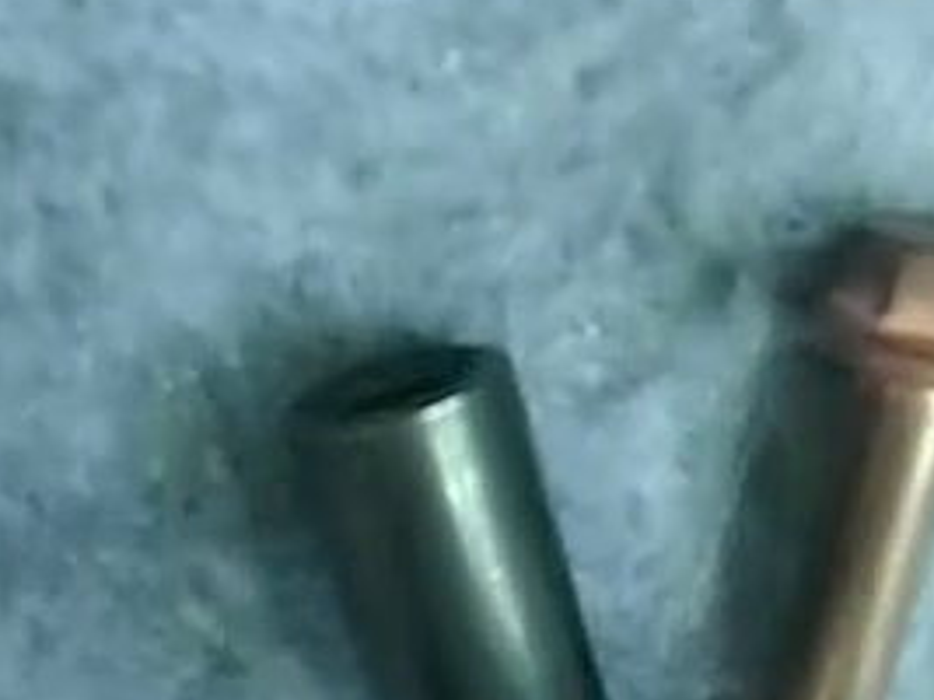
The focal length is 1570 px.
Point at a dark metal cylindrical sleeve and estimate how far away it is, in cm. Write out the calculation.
Location: (421, 460)
Edges: (351, 618), (561, 553)
Span in the image = √((561 - 351)² + (618 - 553)²) = 220 px
Physical span ≈ 1.7 cm
Distance = focal length · physical span / span in the image = 1570 · 1.7 / 220 = 12.1 cm
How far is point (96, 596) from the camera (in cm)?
12.7
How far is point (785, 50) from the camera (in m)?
0.120
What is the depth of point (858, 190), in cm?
12.4
